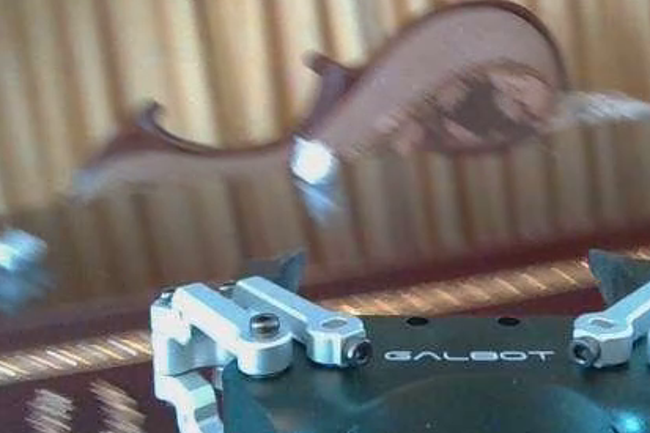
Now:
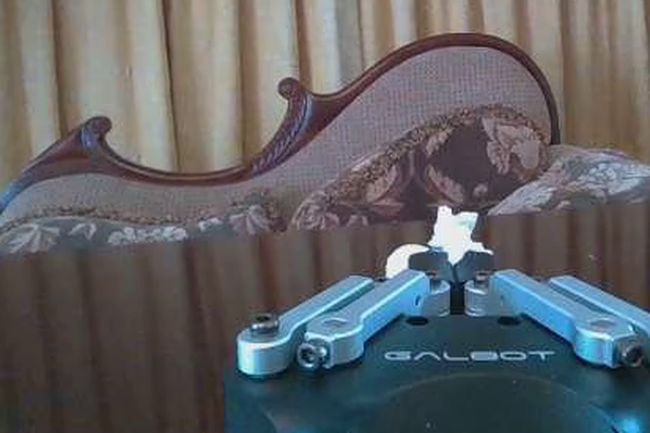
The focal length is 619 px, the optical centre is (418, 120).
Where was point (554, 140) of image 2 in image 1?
[562, 87]
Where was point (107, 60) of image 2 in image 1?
[151, 52]
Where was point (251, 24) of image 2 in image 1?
[277, 8]
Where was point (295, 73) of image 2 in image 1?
[321, 48]
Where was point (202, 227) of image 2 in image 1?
hidden
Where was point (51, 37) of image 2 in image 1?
[99, 35]
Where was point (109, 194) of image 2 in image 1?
[167, 168]
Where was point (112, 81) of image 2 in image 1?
[157, 71]
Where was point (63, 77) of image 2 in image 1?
[114, 71]
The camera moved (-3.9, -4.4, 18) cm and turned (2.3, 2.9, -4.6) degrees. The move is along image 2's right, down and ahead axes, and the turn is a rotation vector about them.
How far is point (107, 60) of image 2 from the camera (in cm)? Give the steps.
Match in image 1: (151, 52)
Lens distortion: small
With the camera's turn undone = (151, 52) rotated by (-2.3, -2.9, 4.6) degrees = (120, 53)
Shift in x = 120 - 107 = 13 px
Pixels from centre = 120 - 418 = -298 px
Depth = (focal length × move right - pixels from centre × move ahead) / shift = (619 × (-3.9) - (-298) × 18) / 13 = (-2414.1 - (-5364)) / 13 = 2949.9 / 13 = 226.9 cm
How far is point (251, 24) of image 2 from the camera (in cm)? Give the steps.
Match in image 1: (277, 8)
Lens distortion: small
With the camera's turn undone = (277, 8) rotated by (-2.3, -2.9, 4.6) degrees = (253, 20)
Shift in y = 20 - 24 = -4 px, too small to triangulate
Depth ≈ 233.5 cm
